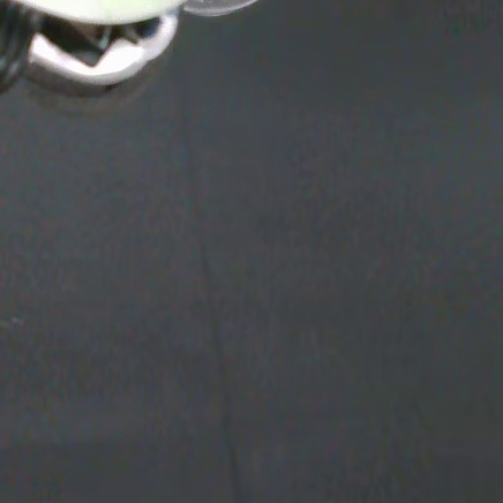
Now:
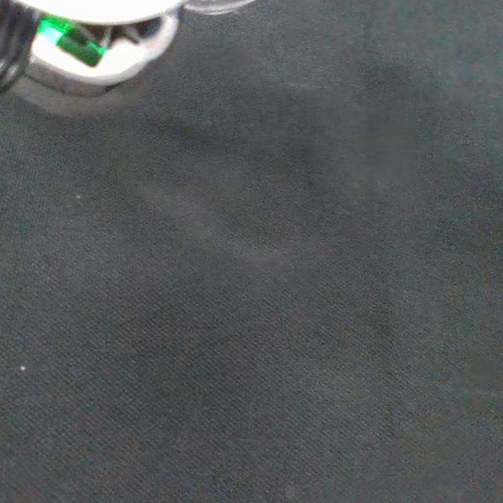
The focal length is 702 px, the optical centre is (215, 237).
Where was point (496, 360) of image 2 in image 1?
[255, 268]
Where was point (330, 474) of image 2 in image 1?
[191, 312]
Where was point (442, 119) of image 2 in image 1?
[226, 178]
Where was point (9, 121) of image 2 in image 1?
[41, 196]
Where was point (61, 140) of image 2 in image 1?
[64, 202]
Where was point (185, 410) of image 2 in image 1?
[132, 296]
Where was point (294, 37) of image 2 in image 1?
[158, 149]
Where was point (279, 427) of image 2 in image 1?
[170, 299]
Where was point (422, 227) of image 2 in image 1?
[221, 222]
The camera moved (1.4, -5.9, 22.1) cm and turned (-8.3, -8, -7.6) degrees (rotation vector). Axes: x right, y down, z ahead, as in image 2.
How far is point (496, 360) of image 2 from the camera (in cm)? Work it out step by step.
Same point in image 1: (255, 268)
Lens distortion: small
With the camera's turn undone = (255, 268) rotated by (8.3, 8, 7.6) degrees = (357, 178)
Shift in y = 178 - 360 = -182 px
Pixels from centre = 178 - 237 = -59 px
Depth = (focal length * move down - pixels from centre * move ahead) / shift = (702 * (-5.9) - (-59) * 22.1) / (-182) = (-4141.8 - (-1303.9)) / (-182) = -2837.9 / (-182) = 15.6 cm
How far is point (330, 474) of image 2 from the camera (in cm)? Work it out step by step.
Same point in image 1: (191, 312)
Lens distortion: small
With the camera's turn undone = (191, 312) rotated by (8.3, 8, 7.6) degrees = (286, 213)
Shift in y = 213 - 474 = -261 px
Pixels from centre = 213 - 237 = -24 px
Depth = (focal length * move down - pixels from centre * move ahead) / shift = (702 * (-5.9) - (-24) * 22.1) / (-261) = (-4141.8 - (-530.4)) / (-261) = -3611.4 / (-261) = 13.8 cm
